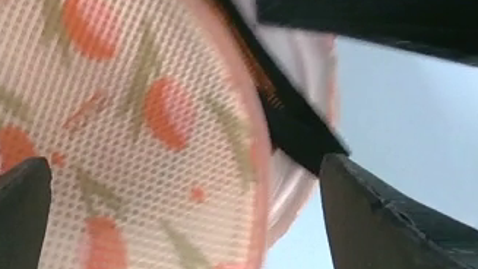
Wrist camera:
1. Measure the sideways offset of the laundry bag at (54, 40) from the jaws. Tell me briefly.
Estimate: 1.8 inches left.
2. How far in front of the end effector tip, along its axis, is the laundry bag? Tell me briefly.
2.6 inches or so.
